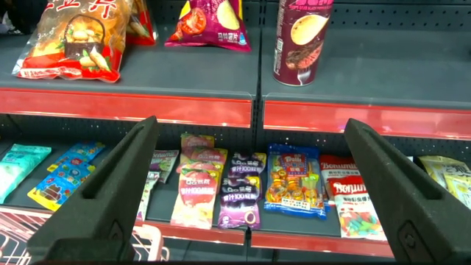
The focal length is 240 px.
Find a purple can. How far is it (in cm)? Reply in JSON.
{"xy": [301, 40], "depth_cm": 31.4}
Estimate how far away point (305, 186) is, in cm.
66.6
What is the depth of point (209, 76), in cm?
37.6
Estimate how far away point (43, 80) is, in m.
0.383
